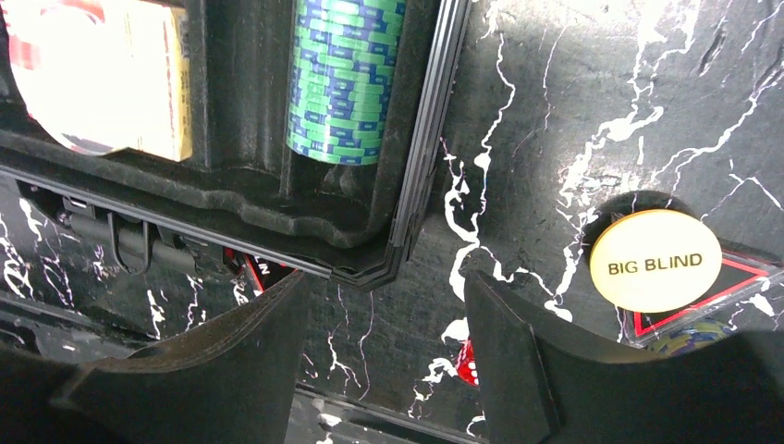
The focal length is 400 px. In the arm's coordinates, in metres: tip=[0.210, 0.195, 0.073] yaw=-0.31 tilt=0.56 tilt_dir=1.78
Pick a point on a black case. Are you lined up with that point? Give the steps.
Black case: pixel (324, 217)
Going straight down, the gripper lands at: (380, 259)
Offset right in the image ≈ -0.030 m
Offset up in the image ≈ 0.009 m
Image right, in the arm's axes = (cos(yaw), sin(yaw)) = (cos(-0.31), sin(-0.31)) = (0.952, -0.305)
Image up, in the arm's axes = (-sin(yaw), cos(yaw)) = (0.305, 0.952)
Move = offset right × image right + offset up × image up = -0.030 × (0.952, -0.305) + 0.009 × (0.305, 0.952) = (-0.026, 0.018) m
New position = tip + move = (0.210, 0.195) + (-0.026, 0.018) = (0.184, 0.213) m
Length of the move = √((-0.026)² + 0.018²) = 0.032 m
Lined up (within 0.02 m)? 0.032 ≥ 0.02, so no
